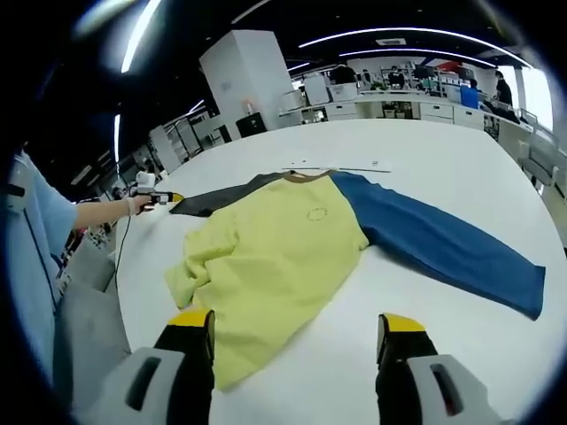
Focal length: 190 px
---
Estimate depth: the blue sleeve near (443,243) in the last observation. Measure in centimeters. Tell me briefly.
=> The camera is 18.3 cm from the blue sleeve near (443,243) in the last observation.
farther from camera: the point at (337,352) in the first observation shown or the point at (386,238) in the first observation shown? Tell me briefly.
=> Probably the point at (386,238) in the first observation shown.
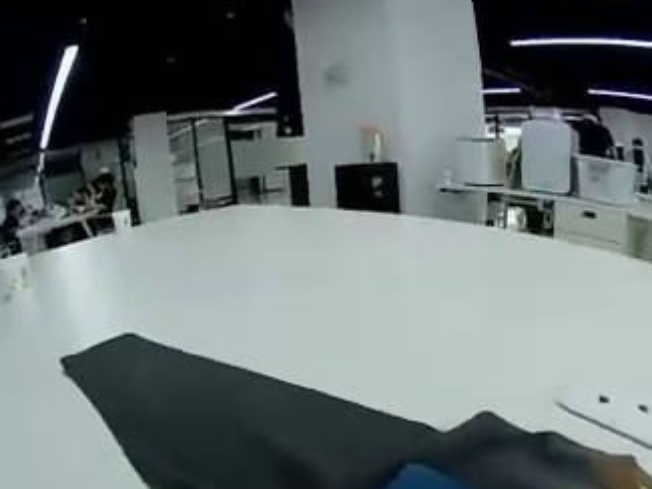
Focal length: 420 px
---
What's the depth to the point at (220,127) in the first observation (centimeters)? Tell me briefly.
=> Somewhere near 304.9 cm.
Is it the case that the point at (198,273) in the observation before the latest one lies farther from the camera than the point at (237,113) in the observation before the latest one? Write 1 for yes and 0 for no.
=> 0
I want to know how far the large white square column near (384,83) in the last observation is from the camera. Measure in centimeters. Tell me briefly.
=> Depth: 248.3 cm.
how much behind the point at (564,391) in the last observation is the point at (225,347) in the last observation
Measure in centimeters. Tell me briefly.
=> About 10.5 cm.
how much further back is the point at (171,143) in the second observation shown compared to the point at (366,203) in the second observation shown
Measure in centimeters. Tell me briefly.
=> About 316.2 cm.
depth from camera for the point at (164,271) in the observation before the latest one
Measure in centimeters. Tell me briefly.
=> I'd say 31.9 cm.
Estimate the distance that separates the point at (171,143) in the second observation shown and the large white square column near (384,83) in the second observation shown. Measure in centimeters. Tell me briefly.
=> 417.5 cm
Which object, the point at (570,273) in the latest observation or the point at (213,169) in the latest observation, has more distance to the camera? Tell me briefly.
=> It's the point at (213,169) in the latest observation.
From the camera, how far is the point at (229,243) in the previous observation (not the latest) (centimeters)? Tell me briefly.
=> Around 29.2 cm.
